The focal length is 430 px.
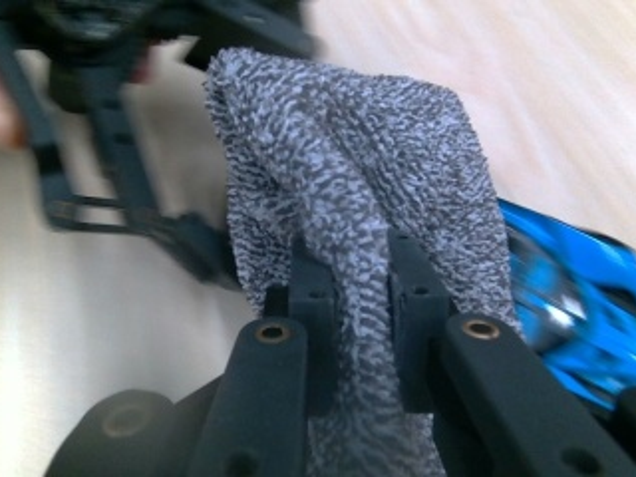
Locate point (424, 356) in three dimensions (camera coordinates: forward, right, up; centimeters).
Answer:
(7.7, 1.9, -2.1)

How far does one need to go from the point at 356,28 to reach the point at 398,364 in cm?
21.5

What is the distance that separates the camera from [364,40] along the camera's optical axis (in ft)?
0.779

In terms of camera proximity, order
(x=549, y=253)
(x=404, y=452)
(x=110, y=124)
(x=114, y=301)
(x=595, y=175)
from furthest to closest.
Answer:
(x=595, y=175)
(x=114, y=301)
(x=549, y=253)
(x=110, y=124)
(x=404, y=452)

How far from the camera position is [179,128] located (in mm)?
219

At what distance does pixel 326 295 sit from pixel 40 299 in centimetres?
15.2

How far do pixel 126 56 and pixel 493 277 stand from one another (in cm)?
13.7

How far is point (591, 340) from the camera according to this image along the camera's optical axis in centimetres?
14.2

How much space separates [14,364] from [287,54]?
163 millimetres

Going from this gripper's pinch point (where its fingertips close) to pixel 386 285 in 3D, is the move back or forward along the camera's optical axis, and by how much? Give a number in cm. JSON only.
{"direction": "back", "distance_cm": 2.8}

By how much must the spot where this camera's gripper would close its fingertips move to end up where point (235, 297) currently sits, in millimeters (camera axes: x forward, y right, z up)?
(64, -41, -18)

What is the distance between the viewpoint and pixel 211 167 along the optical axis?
20.7cm

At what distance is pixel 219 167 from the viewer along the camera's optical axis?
207 mm

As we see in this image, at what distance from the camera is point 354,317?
8.2cm

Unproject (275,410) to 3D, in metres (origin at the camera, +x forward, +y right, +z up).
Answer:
(0.053, -0.005, -0.021)

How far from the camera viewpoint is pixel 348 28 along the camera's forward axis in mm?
242

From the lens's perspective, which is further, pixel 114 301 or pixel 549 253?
pixel 114 301

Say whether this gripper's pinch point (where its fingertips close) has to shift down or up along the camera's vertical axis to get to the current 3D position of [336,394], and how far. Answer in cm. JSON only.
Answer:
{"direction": "down", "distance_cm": 2.3}

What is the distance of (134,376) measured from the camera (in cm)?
16.2

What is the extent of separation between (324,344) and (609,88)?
0.225 metres

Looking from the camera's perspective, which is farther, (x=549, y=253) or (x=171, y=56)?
(x=171, y=56)

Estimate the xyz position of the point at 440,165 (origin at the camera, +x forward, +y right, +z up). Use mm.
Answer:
(109, 31, 18)

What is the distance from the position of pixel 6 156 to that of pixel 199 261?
5.61 inches

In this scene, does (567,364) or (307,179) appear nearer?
(307,179)

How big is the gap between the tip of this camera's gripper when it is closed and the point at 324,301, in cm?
3.8

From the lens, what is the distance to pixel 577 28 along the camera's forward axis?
236 millimetres

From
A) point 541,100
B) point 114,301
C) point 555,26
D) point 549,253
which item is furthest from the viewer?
point 555,26
